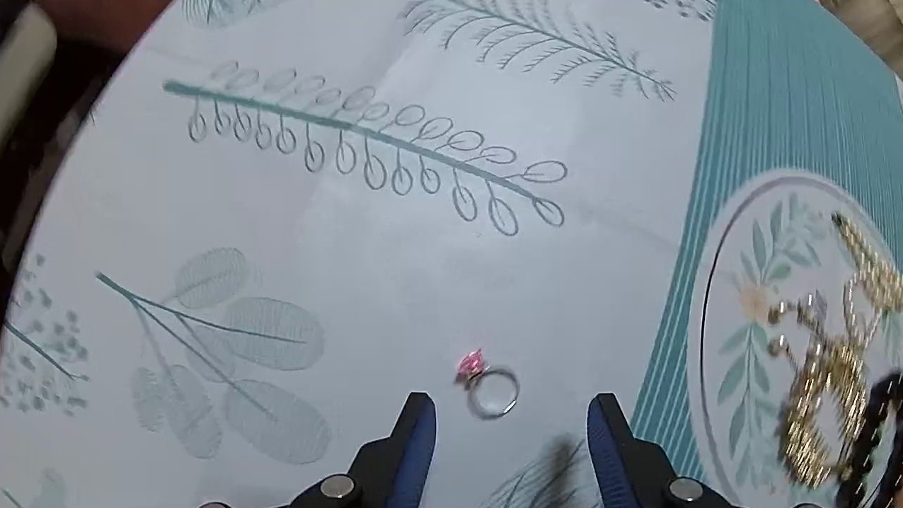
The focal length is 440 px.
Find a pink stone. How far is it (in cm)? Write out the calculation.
Pixel: (489, 388)
Opposite edges: (456, 369), (513, 407)
Apparent size = √((513 - 456)² + (407 - 369)²) = 69 px
Actual size ≈ 2.3 cm
Depth = focal length · actual size / apparent size = 440 · 2.3 / 69 = 14.7 cm
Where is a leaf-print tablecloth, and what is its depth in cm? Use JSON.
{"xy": [296, 214], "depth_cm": 14.1}
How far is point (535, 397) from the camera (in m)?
0.14
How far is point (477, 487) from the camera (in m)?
0.14
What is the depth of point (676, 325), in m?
0.16
